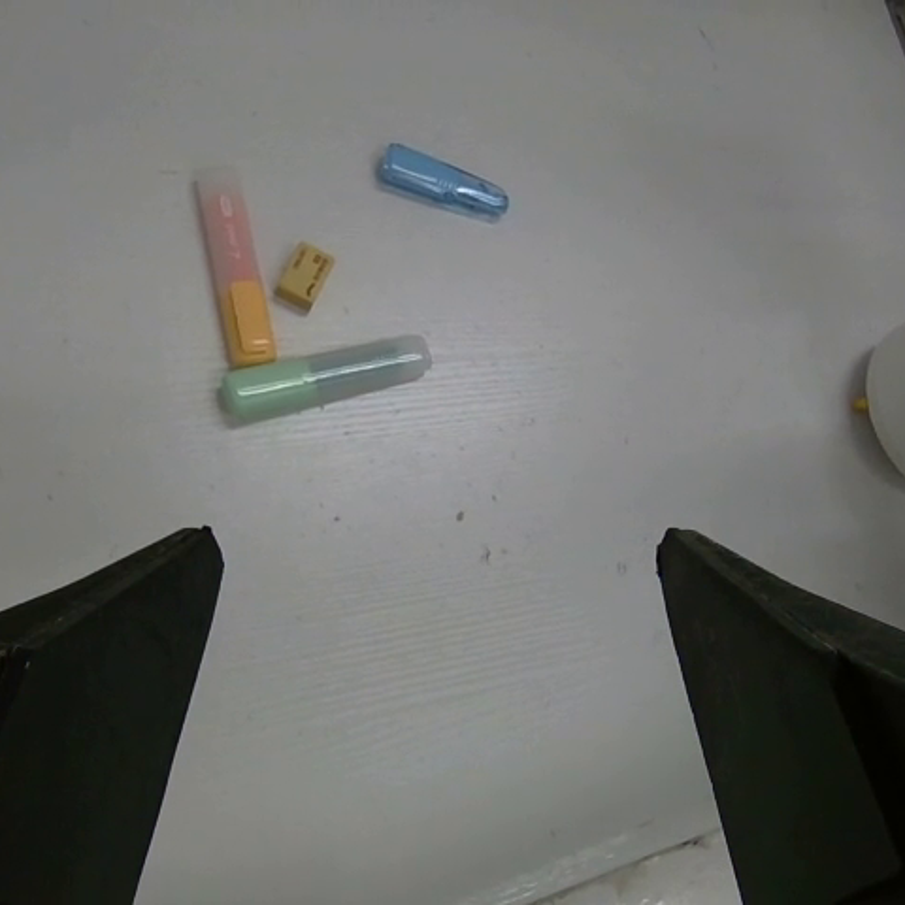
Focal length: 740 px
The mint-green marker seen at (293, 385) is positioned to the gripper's left.
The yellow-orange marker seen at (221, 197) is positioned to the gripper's left.
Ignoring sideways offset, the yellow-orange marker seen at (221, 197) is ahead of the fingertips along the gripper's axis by 29 cm.
